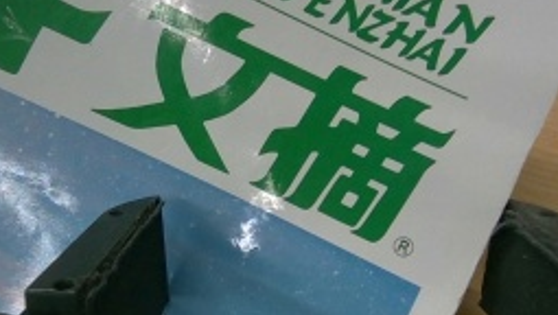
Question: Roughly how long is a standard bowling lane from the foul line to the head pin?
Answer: It is about 18 metres, or 60 feet, from the foul line to the head pin.

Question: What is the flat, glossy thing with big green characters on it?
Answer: It looks like the cover of a Chinese magazine.

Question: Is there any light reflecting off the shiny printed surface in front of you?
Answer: Yes, there is.

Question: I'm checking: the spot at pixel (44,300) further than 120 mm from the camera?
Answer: No

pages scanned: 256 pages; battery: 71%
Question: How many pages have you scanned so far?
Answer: 256 pages.

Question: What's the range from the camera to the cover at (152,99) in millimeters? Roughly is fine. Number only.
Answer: 99

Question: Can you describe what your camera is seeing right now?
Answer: I see a close-up of a glossy printed item, probably a magazine, with large lettering on a white band above a blue area. It lies tilted on a brownish surface, and two dark gripper fingers show at the lower left and right edges.

